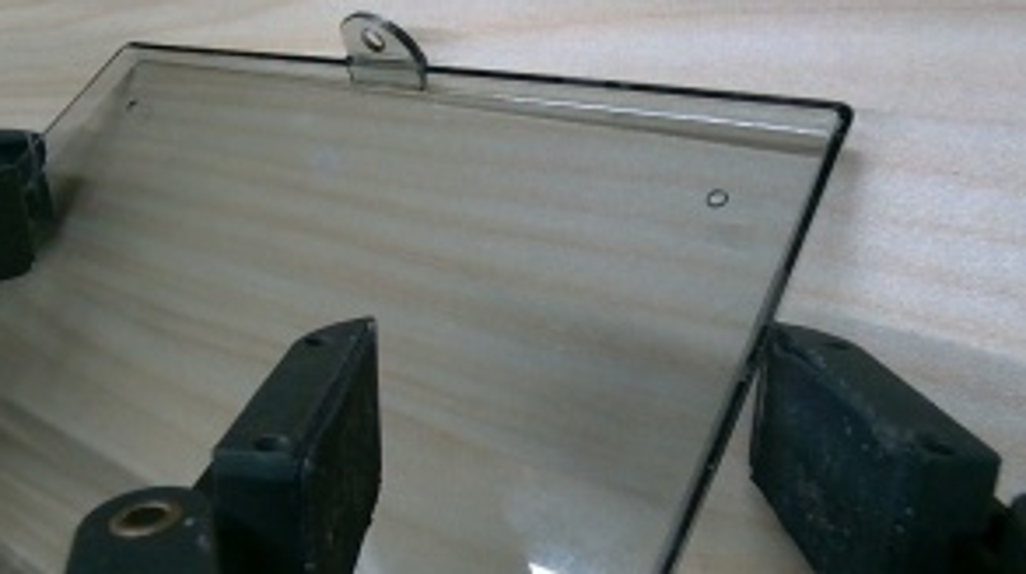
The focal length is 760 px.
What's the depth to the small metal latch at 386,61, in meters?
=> The small metal latch at 386,61 sits 0.160 m from the camera.
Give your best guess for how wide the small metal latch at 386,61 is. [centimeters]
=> The physical width of the small metal latch at 386,61 comes out to 1.3 cm.
